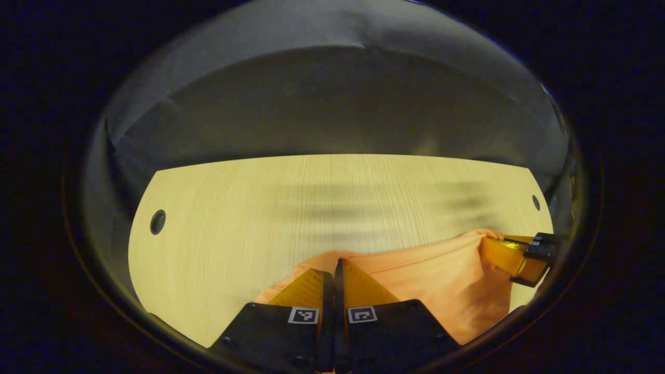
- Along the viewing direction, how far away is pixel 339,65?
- 188 mm.
